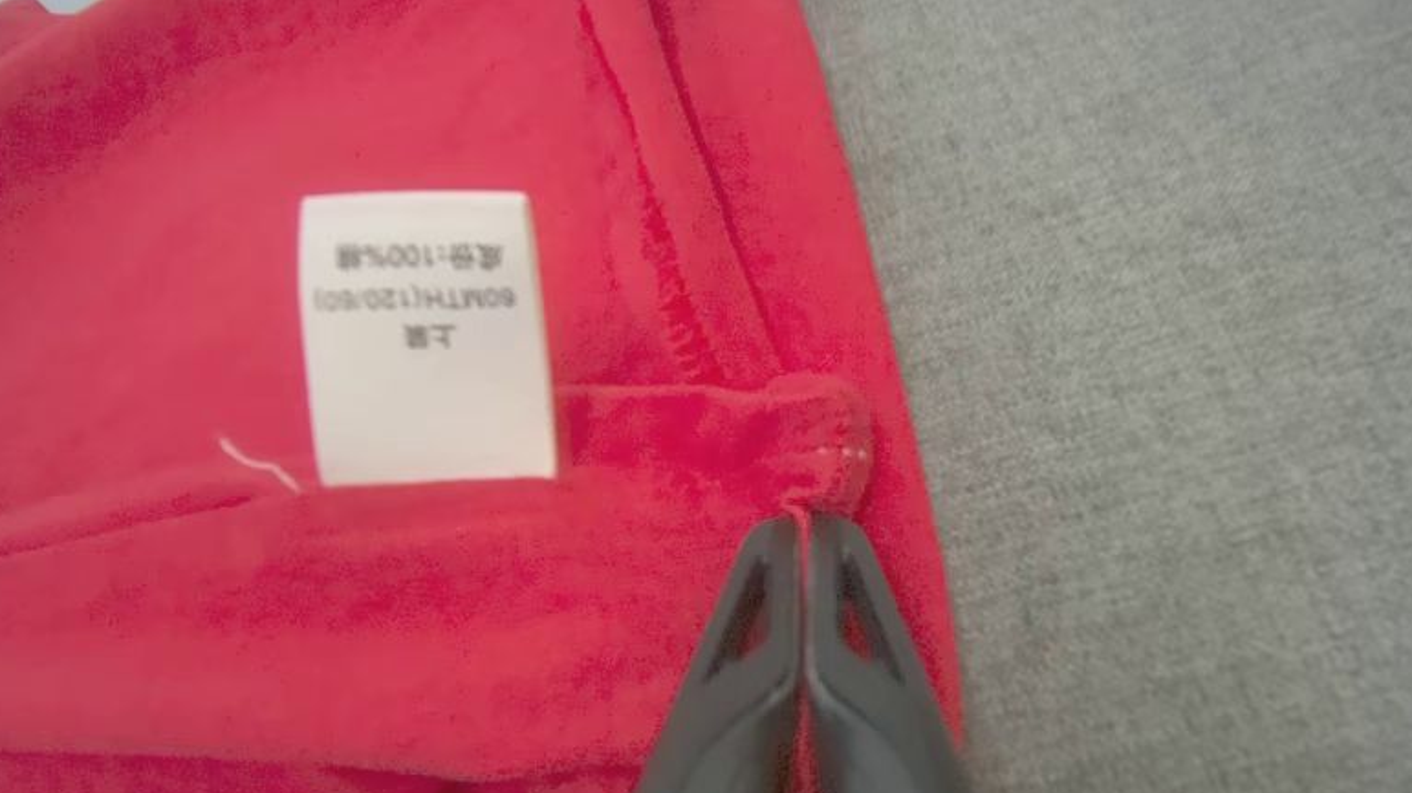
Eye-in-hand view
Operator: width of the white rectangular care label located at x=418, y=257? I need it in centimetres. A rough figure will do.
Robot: 3 cm
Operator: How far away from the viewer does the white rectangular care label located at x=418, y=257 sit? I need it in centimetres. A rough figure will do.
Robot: 10 cm
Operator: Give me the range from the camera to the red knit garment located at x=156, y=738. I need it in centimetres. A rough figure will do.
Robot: 11 cm
